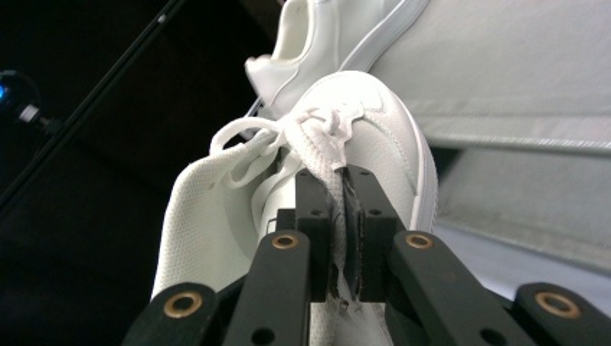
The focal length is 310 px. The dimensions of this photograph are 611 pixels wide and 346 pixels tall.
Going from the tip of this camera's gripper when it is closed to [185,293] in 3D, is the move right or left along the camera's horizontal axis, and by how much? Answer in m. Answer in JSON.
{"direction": "left", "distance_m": 0.031}

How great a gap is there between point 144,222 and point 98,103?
1.602 feet

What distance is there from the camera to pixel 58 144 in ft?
3.285

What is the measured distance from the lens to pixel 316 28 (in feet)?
0.930

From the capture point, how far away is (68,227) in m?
1.089

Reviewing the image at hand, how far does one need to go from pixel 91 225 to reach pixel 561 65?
1357 mm

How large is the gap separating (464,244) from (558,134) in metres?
0.219

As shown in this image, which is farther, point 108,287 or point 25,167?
point 108,287

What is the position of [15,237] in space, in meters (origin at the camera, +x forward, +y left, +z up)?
(0.996, 0.927, -0.207)

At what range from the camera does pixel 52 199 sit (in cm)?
105.3

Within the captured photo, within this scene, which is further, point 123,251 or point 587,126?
point 123,251

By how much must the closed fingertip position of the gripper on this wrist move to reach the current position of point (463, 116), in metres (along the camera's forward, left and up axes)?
(0.115, -0.107, 0.048)

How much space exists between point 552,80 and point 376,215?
0.203m

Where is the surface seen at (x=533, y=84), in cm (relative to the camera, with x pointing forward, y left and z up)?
(20.9, -15.4, 5.9)

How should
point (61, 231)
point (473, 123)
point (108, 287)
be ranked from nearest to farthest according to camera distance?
point (473, 123), point (61, 231), point (108, 287)

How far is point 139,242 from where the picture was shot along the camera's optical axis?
1.250 m

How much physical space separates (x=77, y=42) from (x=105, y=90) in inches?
6.50

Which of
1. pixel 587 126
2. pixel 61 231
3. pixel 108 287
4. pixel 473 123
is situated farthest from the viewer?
pixel 108 287

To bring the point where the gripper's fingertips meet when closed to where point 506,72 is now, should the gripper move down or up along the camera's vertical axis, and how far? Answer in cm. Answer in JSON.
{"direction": "up", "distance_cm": 8.0}

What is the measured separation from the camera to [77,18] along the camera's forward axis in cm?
100.9

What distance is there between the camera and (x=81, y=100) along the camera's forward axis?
1.039 metres

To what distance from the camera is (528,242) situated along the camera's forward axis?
31.8cm

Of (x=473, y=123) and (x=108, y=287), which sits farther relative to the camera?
(x=108, y=287)

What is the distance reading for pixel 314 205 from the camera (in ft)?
0.279

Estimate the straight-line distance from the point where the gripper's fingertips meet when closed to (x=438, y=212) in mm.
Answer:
335

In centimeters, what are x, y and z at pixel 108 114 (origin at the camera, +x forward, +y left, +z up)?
(112.4, 70.8, 20.9)

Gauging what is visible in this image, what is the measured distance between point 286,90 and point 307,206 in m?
0.232
